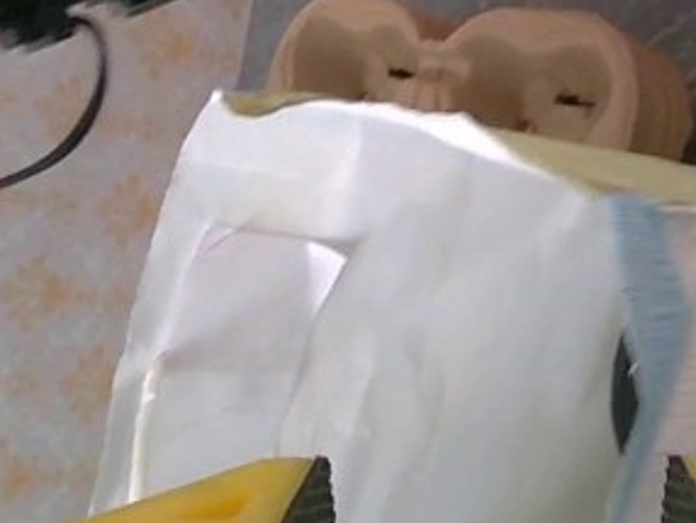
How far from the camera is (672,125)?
35.8 centimetres

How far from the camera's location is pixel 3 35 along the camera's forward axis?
0.250 meters

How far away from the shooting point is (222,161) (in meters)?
0.210

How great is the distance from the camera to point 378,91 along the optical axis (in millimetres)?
489

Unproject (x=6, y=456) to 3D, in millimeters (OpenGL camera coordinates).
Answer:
(-256, -145, -794)

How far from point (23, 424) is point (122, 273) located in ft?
0.440

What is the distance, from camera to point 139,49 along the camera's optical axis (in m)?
0.805

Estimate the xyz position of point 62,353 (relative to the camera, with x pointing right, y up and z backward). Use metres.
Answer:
(-0.222, -0.070, -0.808)

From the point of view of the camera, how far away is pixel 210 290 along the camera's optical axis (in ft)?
0.721

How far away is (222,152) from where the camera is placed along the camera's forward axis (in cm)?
20.9

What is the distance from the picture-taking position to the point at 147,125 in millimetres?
819

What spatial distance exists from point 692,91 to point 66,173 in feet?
1.737

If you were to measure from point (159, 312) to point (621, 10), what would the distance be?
321 mm

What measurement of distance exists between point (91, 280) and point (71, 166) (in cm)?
9.4

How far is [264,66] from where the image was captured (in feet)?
2.419

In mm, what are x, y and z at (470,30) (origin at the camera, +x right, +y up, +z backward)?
(52, 98, -395)

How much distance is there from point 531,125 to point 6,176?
1.575 ft
